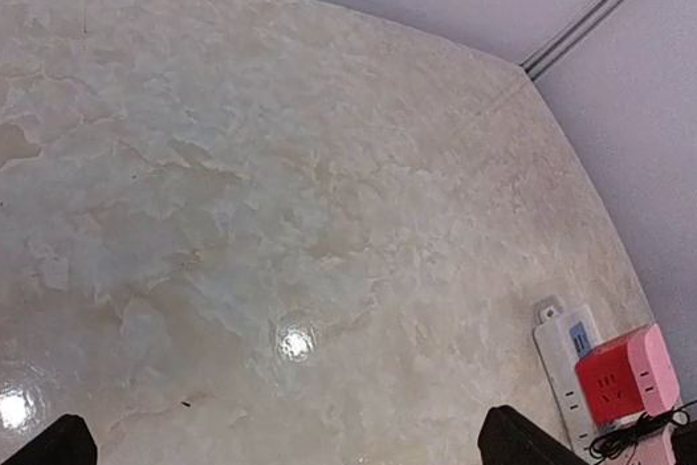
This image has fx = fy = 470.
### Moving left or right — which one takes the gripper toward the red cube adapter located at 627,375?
right

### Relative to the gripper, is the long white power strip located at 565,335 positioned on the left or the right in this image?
right

